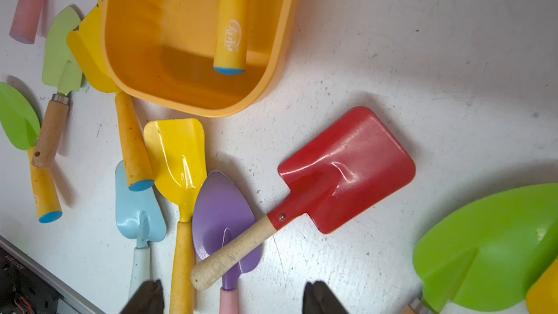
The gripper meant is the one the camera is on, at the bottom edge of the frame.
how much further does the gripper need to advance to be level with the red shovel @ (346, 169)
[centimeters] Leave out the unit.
12.7

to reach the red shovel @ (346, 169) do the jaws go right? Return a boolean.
True

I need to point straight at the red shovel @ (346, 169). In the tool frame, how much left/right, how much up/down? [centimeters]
8.6 right / 2.8 down

